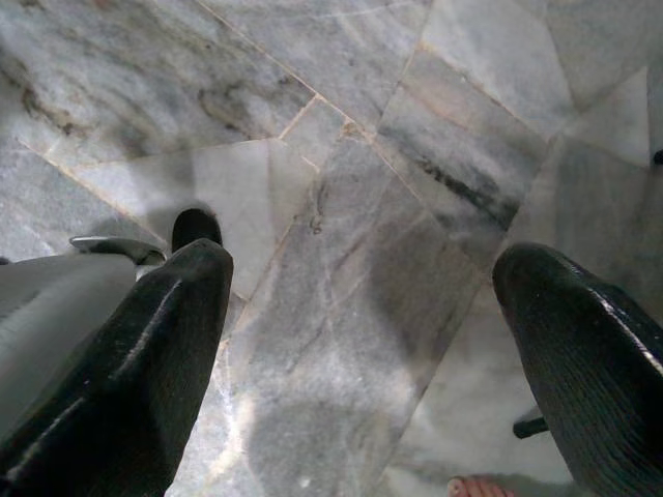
- the point at (589, 47) camera distance: 0.71 m
- viewer distance to the point at (474, 344): 0.70 m
- point-to-point distance the point at (505, 421)–the point at (545, 139): 0.49 m
- depth reading for the point at (519, 139): 0.70 m
- the point at (5, 126) vs the point at (505, 421) farther: the point at (505, 421)
